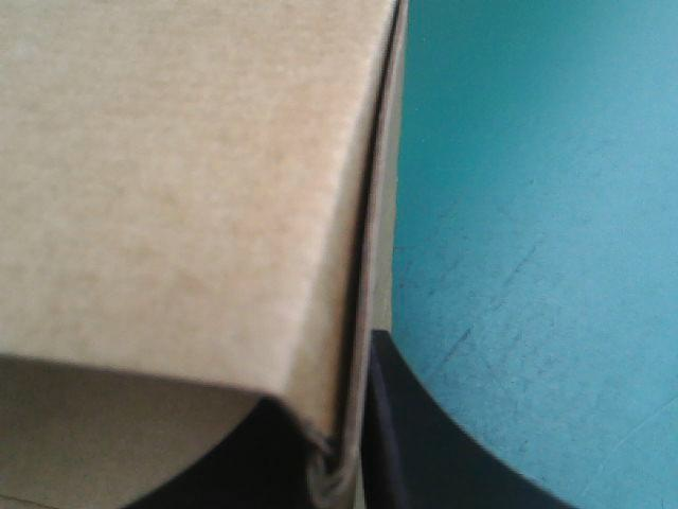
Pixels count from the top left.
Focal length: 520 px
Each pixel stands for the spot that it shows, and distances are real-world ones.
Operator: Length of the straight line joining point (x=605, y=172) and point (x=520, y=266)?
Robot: 7.1 centimetres
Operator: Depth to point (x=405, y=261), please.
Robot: 27.9 centimetres
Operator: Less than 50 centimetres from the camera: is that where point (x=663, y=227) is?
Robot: yes
